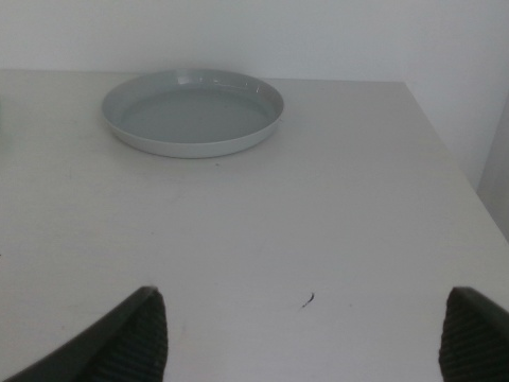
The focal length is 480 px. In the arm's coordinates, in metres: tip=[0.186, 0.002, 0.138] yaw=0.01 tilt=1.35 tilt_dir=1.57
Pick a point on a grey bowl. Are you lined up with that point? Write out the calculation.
Grey bowl: at (183, 113)
Where the gripper would land if lowered straight down: below the image
Error right in the image: about -0.111 m
Error up in the image: about 0.401 m
Image right, in the arm's axes = (cos(yaw), sin(yaw)) = (cos(0.01), sin(0.01)) = (1.000, 0.010)
Image up, in the arm's axes = (-sin(yaw), cos(yaw)) = (-0.010, 1.000)
Move = error right * image right + error up * image up = -0.111 * (1.000, 0.010) + 0.401 * (-0.010, 1.000) = (-0.115, 0.400) m
New position = tip + move = (0.186, 0.002) + (-0.115, 0.400) = (0.071, 0.402) m
Length of the move = sqrt((-0.115)^2 + 0.400^2) = 0.416 m
Lined up (within 0.02 m)? 0.416 >= 0.02, so no
